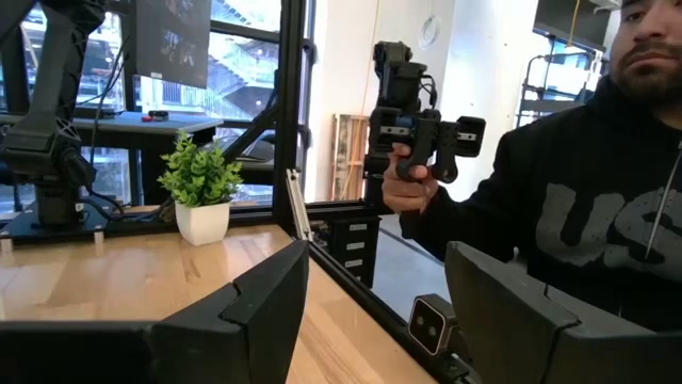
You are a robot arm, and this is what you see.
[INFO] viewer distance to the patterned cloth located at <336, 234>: not in the image
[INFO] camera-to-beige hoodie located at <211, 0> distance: can't see any beige hoodie
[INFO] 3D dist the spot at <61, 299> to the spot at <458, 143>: 19.3 inches
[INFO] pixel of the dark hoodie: <577, 213>
